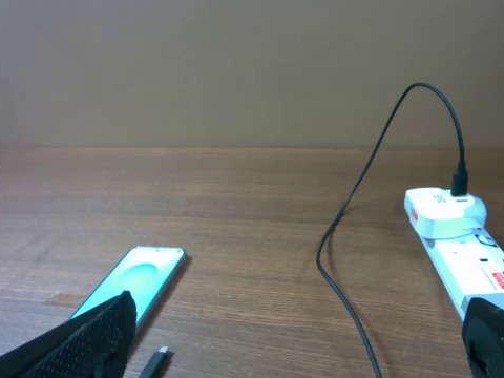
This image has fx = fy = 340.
To get my fingers lined up with the phone, which way and how far do I move sideways? Tell me briefly.
=> Estimate: 162 millimetres left.
400 millimetres forward along the gripper axis — would that still leave it short of the phone?
=> no
